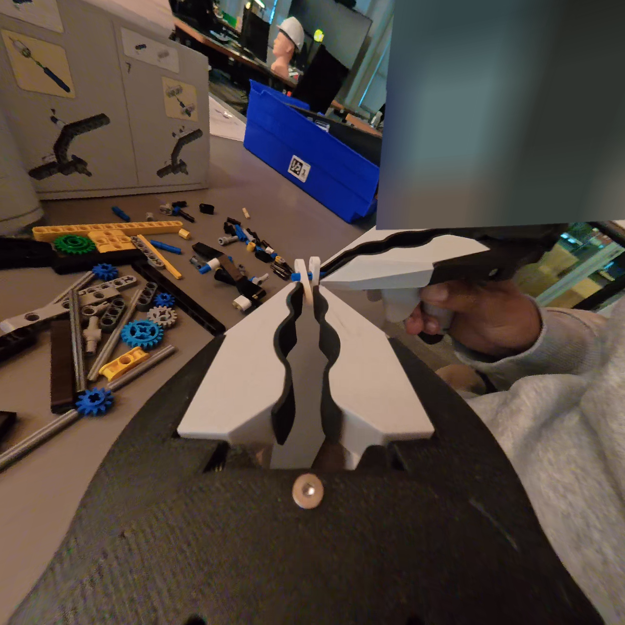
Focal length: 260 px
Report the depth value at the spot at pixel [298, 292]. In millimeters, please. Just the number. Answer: 127
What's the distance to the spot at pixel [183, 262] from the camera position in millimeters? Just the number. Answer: 228
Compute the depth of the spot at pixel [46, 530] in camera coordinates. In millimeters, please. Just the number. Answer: 99
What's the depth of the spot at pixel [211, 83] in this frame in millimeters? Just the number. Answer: 3427
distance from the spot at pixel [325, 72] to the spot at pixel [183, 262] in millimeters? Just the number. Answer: 2520
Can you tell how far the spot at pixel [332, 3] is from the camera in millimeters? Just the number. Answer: 4470
